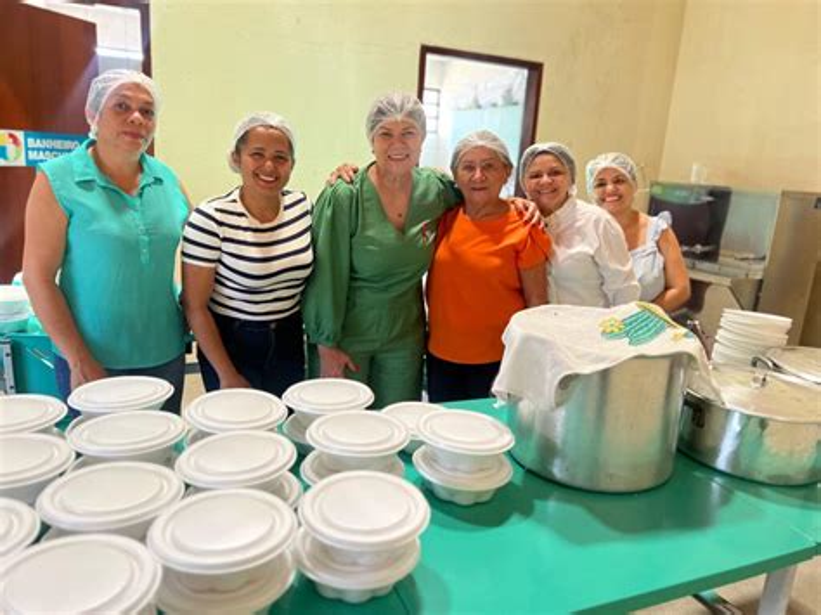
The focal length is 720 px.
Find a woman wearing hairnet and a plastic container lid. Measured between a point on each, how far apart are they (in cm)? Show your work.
Woman wearing hairnet: at (109, 243), depth ≈ 178.1 cm
Plastic container lid: at (222, 530), depth ≈ 103.9 cm
Gap across the image ≈ 67.7 cm
Depth gap = 178.1 - 103.9 = 74.2 cm
Straight-line distance = sqrt(gap across the image^2 + depth gap^2) = sqrt(67.7^2 + 74.2^2) = 100.4 cm
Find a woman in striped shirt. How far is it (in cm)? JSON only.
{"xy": [252, 265], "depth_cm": 186.2}
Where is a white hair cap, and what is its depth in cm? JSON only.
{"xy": [109, 87], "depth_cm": 186.3}
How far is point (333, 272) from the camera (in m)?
1.957
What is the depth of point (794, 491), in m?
1.463
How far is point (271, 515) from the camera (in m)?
1.069
